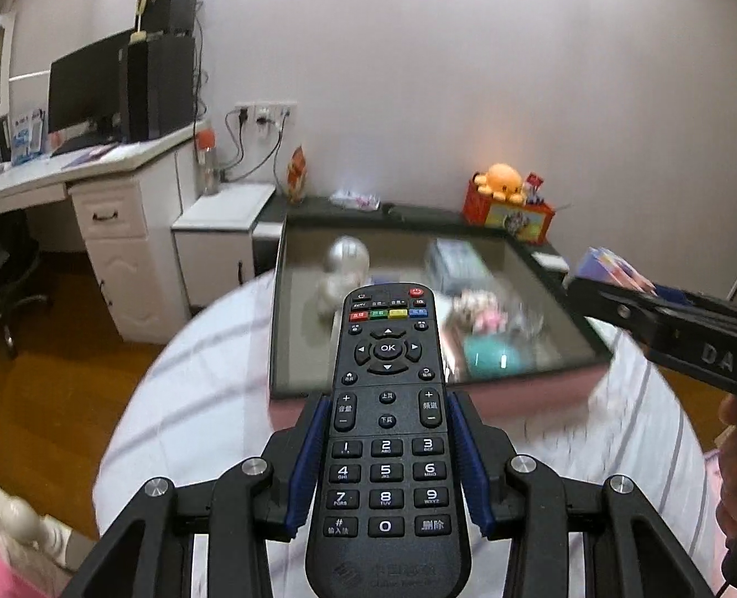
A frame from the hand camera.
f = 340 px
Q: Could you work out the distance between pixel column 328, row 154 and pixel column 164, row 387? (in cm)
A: Looks like 122.7 centimetres.
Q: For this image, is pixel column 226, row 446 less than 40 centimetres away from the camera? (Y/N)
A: Y
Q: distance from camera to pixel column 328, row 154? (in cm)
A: It's about 127.5 centimetres away.
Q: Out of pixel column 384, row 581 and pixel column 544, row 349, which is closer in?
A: It's pixel column 384, row 581.
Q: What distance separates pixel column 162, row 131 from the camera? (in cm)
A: That's 89.3 centimetres.
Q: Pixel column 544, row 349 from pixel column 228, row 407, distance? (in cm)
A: It's about 30.1 centimetres.
